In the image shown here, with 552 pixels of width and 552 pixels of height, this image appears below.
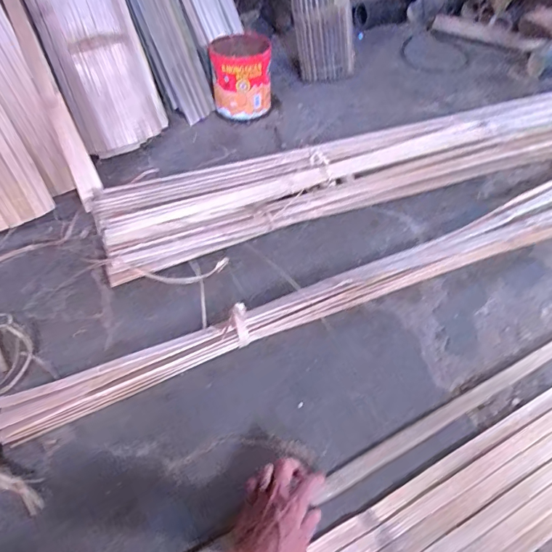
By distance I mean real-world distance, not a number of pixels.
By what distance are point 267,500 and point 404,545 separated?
17.1 cm

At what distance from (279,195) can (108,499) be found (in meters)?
0.572

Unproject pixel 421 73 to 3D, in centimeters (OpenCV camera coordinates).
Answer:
(43.0, -59.7, 124.4)

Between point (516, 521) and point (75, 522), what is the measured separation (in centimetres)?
53.2

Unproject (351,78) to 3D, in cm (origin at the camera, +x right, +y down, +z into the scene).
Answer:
(21.7, -57.2, 121.8)

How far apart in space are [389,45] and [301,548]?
1.422 m

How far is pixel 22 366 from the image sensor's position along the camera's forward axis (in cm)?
64.2

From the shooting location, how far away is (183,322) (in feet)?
2.244

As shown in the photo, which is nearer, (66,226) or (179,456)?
(179,456)

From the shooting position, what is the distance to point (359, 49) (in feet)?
4.511

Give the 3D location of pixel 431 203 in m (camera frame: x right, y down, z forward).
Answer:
(0.325, -0.153, 0.882)

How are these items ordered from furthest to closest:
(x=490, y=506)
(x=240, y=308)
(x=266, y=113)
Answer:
(x=266, y=113)
(x=240, y=308)
(x=490, y=506)

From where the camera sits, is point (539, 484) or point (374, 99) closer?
point (539, 484)

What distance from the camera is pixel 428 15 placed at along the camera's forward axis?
1452mm

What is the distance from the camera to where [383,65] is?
1.293m

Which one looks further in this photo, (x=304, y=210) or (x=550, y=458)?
(x=304, y=210)

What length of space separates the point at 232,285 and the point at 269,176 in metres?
0.239

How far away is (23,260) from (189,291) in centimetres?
32.1

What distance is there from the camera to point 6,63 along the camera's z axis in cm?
98.9

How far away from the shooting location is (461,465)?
0.551m

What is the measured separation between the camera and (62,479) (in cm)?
54.2

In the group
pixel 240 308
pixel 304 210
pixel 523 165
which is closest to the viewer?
pixel 240 308

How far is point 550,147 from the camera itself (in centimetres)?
95.8
